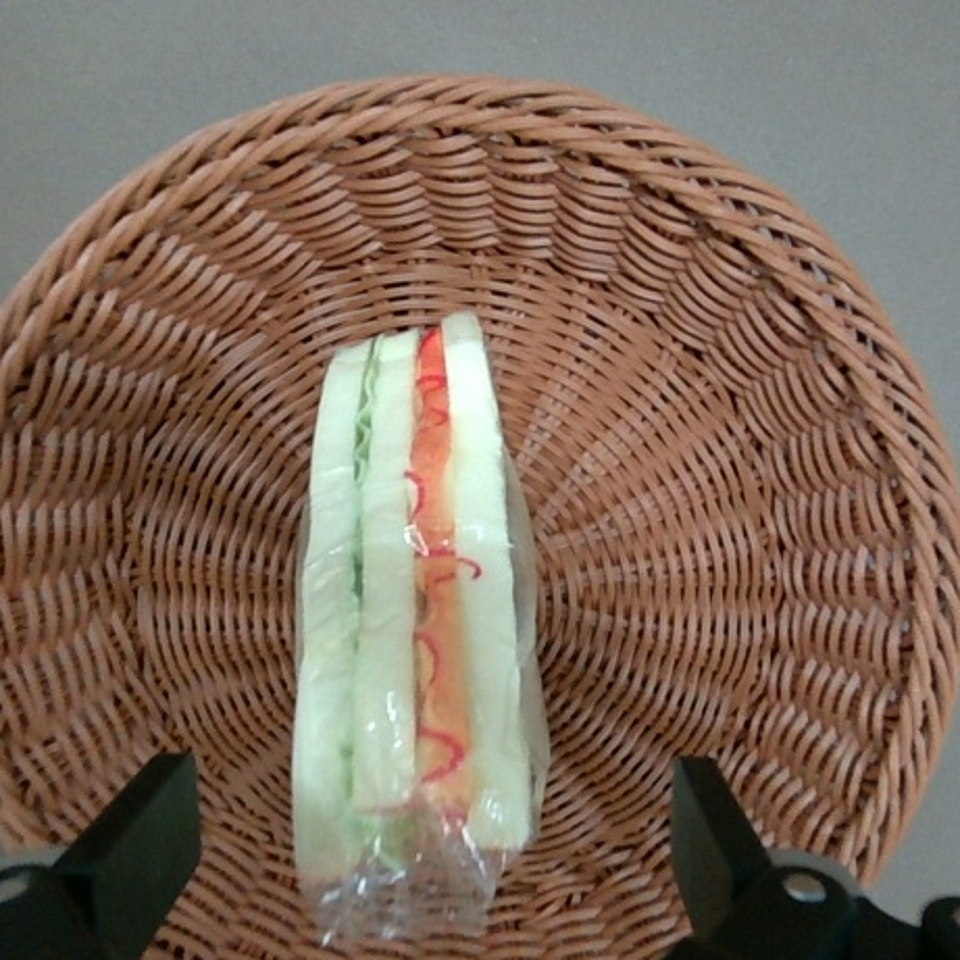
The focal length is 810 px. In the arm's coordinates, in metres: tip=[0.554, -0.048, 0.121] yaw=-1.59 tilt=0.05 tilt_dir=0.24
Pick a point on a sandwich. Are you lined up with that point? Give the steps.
Sandwich: pixel (415, 625)
Spot straight below the gripper: (441, 769)
Error right in the image ≈ -0.007 m
Error up in the image ≈ 0.028 m
Image right, in the arm's axes = (cos(yaw), sin(yaw)) = (cos(-1.59), sin(-1.59)) = (-0.019, -1.000)
Image up, in the arm's axes = (-sin(yaw), cos(yaw)) = (1.000, -0.019)
Move = error right * image right + error up * image up = -0.007 * (-0.019, -1.000) + 0.028 * (1.000, -0.019) = (0.028, 0.006) m
Goal = tip + move = (0.554, -0.048) + (0.028, 0.006) = (0.582, -0.042) m
Length of the move = sqrt(0.028^2 + 0.006^2) = 0.029 m
Lined up (within 0.02 m)? 0.029 >= 0.02, so no
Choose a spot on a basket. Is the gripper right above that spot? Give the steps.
Basket: pixel (767, 523)
Spot straight below the gripper: (441, 769)
Error right in the image ≈ 0.098 m
Error up in the image ≈ 0.035 m
Image right, in the arm's axes = (cos(yaw), sin(yaw)) = (cos(-1.59), sin(-1.59)) = (-0.019, -1.000)
Image up, in the arm's axes = (-sin(yaw), cos(yaw)) = (1.000, -0.019)
Move = error right * image right + error up * image up = 0.098 * (-0.019, -1.000) + 0.035 * (1.000, -0.019) = (0.033, -0.099) m
Goal = tip + move = (0.554, -0.048) + (0.033, -0.099) = (0.587, -0.147) m
Length of the move = sqrt(0.033^2 + (-0.099)^2) = 0.104 m
Lined up (within 0.02 m)? 0.104 >= 0.02, so no
